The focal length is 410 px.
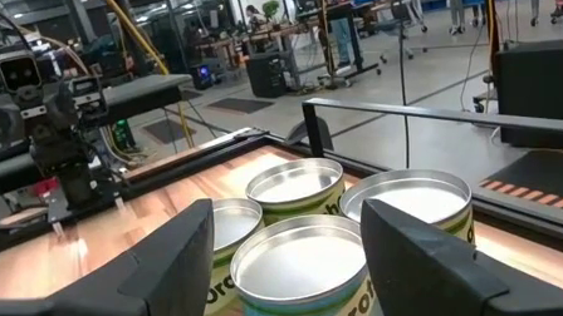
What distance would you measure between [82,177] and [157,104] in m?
0.47

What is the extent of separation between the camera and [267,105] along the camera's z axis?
4711 millimetres

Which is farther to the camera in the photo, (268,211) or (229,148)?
(229,148)

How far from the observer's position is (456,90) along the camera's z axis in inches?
139.73

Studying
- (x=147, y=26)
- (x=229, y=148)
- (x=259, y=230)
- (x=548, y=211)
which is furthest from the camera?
(x=147, y=26)

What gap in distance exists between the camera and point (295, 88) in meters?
5.11

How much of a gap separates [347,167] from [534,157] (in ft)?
6.92

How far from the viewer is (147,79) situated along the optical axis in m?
1.25

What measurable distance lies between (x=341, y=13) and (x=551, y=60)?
2918 millimetres

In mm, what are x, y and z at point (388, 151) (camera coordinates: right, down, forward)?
(736, -50, 2872)

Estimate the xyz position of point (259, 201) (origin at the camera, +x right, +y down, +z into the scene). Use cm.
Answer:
(-1.4, 2.7, 25.7)

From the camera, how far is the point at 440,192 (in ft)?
0.73

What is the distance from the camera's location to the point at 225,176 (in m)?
0.73

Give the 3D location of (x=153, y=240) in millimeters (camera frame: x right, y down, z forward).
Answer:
(-25, 16, 78)

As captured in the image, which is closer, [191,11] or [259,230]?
[259,230]

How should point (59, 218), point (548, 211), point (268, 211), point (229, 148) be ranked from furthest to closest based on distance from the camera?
point (229, 148), point (59, 218), point (548, 211), point (268, 211)

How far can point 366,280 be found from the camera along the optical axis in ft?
0.61

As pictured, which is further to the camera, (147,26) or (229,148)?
(147,26)

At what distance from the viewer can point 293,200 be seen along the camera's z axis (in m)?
0.25

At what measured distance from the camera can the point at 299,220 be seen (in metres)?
0.22

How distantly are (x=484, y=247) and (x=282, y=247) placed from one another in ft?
0.90

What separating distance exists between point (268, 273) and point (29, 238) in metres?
0.63
